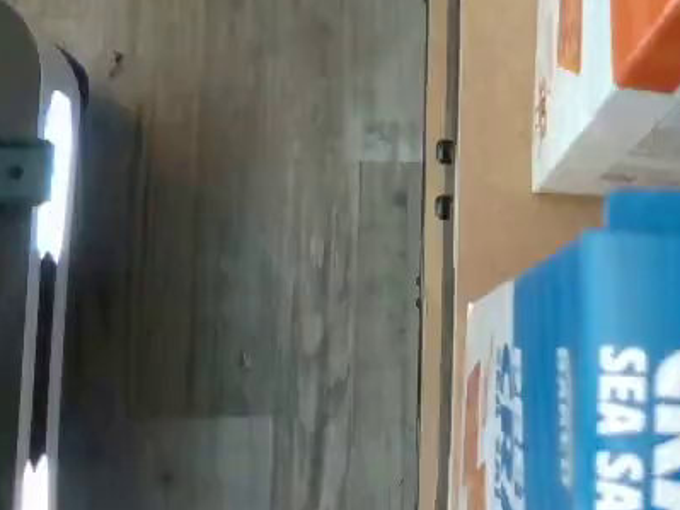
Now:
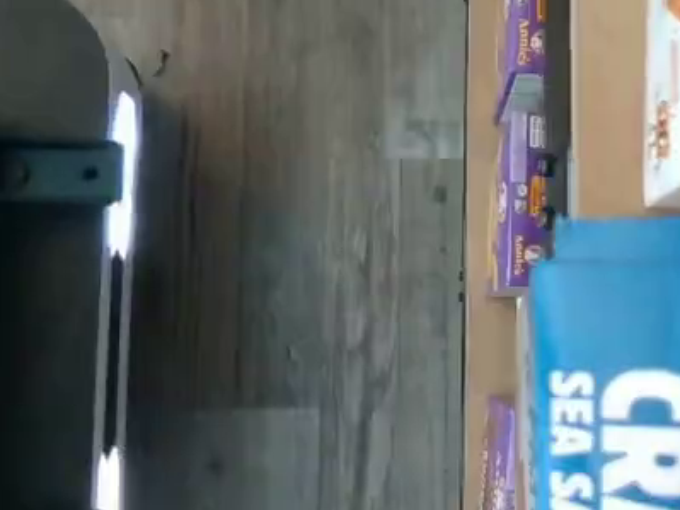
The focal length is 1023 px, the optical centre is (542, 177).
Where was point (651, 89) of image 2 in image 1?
[537, 68]
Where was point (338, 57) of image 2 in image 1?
[296, 58]
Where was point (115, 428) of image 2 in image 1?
[44, 437]
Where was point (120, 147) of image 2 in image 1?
[50, 146]
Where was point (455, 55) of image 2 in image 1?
[417, 57]
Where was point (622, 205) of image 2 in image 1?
[510, 191]
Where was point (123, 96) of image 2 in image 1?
[57, 94]
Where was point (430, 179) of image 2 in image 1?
[390, 183]
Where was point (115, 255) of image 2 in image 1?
[44, 257]
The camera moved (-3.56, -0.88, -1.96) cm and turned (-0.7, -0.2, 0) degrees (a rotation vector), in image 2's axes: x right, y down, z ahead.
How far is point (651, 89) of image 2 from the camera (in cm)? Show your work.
In image 1: (537, 68)
Lens distortion: small
Without the rotation = (537, 68) rotated by (0.7, 0.2, 0) degrees = (541, 55)
Parallax in x = 541 − 651 = -110 px
Pixels from centre = 541 − 542 = -1 px
Depth = (focal length × move right − pixels from centre × move ahead) / parallax = (1023 × (-3.56) − (-1) × (-1.96)) / (-110) = (-3641.88 − 1.96) / (-110) = -3643.84 / (-110) = 33.1 cm
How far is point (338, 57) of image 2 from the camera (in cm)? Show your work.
In image 1: (296, 58)
Lens distortion: small
Without the rotation = (296, 58) rotated by (0.7, 0.2, 0) degrees = (299, 45)
Parallax in x = 299 − 338 = -39 px
Pixels from centre = 299 − 542 = -243 px
Depth = (focal length × move right − pixels from centre × move ahead) / parallax = (1023 × (-3.56) − (-243) × (-1.96)) / (-39) = (-3641.88 − 476.28) / (-39) = -4118.16 / (-39) = 105.6 cm
